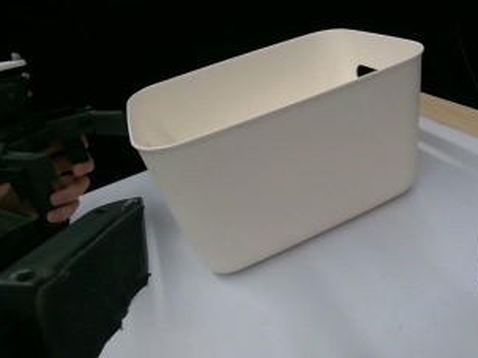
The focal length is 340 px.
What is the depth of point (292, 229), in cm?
31.4
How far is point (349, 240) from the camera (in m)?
0.329
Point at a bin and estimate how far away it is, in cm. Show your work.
Position in the image: (292, 160)
Opposite edges: (162, 190), (419, 88)
Apparent size = √((419 - 162)² + (190 - 88)²) = 277 px
Real size ≈ 23.0 cm
Depth = focal length × real size / apparent size = 340 × 23.0 / 277 = 28.2 cm
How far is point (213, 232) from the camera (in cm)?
28.6
